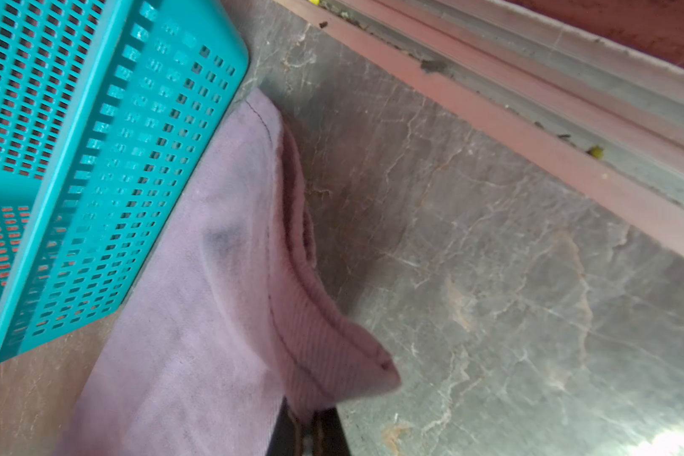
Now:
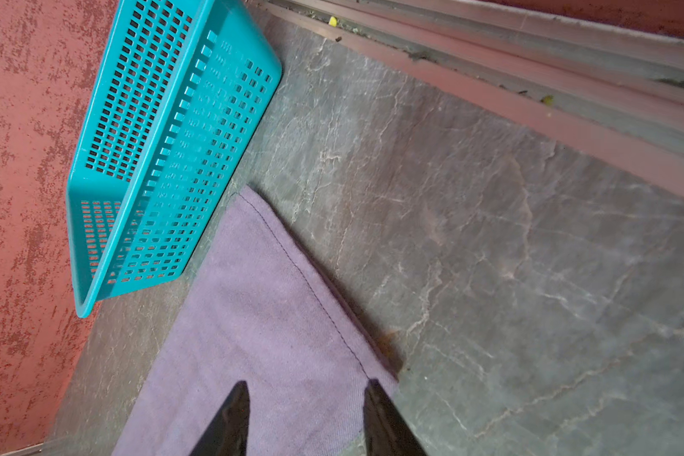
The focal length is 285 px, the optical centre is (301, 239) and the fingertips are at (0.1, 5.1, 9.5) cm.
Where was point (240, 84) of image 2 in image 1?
[191, 78]
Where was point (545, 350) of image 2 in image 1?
out of view
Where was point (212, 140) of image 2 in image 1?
[153, 152]
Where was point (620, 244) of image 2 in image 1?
out of view
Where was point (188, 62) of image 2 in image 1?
[112, 49]
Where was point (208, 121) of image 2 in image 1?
[146, 130]
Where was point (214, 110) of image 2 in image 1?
[155, 116]
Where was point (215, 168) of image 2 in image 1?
[162, 186]
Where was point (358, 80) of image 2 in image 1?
[355, 92]
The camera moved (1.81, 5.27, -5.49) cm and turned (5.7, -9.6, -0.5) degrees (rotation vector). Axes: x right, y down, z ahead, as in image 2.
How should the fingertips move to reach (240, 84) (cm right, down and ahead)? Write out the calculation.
Match in image 1: (191, 78)
Lens distortion: small, but non-square pixels can throw off triangulation
Depth by eye ≈ 26.0 cm
Right of the camera ≈ -5.6 cm
Down from the camera ≈ -13.1 cm
From the fingertips = (right, down, depth) − fingertips = (-5.6, -13.1, 26.0) − (0.1, 5.1, 9.5) = (-5.7, -18.2, 16.5) cm
Is that point where the fingertips would close? no
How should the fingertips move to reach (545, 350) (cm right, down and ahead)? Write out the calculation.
Match in image 1: out of view, so can't triangulate
Depth by eye ≈ 13.8 cm
Right of the camera ≈ 11.8 cm
Down from the camera ≈ 5.1 cm
From the fingertips = (right, down, depth) − fingertips = (11.8, 5.1, 13.8) − (0.1, 5.1, 9.5) = (11.7, 0.0, 4.3) cm
Is that point where the fingertips would close? no
